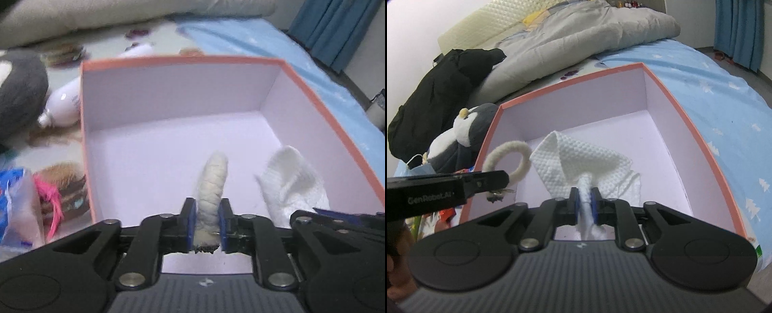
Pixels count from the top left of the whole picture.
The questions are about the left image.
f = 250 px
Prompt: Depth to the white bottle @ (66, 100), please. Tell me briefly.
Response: Roughly 317 mm from the viewpoint.

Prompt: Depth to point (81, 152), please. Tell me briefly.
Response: Roughly 332 mm from the viewpoint.

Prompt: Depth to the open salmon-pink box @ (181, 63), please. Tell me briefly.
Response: Roughly 315 mm from the viewpoint.

